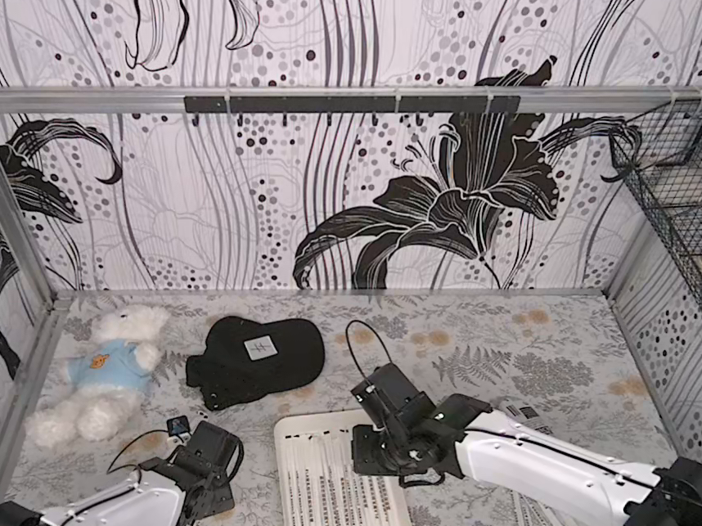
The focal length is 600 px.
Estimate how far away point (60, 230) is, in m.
1.159
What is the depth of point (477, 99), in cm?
92.8
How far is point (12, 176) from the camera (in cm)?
106.2
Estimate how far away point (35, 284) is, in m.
1.221
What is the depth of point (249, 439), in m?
1.020
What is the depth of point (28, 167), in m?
1.040
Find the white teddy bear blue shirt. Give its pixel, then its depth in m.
(110, 377), 1.018 m
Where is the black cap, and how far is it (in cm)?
(241, 359), 108.7 cm
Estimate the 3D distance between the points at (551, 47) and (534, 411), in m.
0.578
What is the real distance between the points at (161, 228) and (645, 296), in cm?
96.7
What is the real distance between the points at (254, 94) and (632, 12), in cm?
56.5
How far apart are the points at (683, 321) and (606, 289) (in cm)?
21.2
